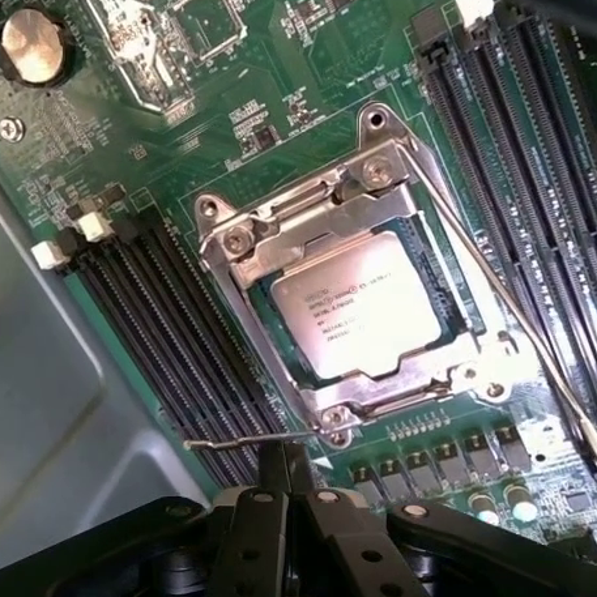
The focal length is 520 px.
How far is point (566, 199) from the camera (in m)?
0.139
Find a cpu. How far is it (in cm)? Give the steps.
Pixel: (359, 303)
Edge pixels: (296, 341), (419, 279)
Size in the image = √((419 - 296)² + (341 - 279)²) = 138 px
True size ≈ 4.3 cm
Depth = focal length · true size / size in the image = 520 · 4.3 / 138 = 16.2 cm
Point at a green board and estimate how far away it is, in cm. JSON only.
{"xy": [107, 144], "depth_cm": 16.4}
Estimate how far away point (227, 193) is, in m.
0.162
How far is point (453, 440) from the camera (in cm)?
17.9
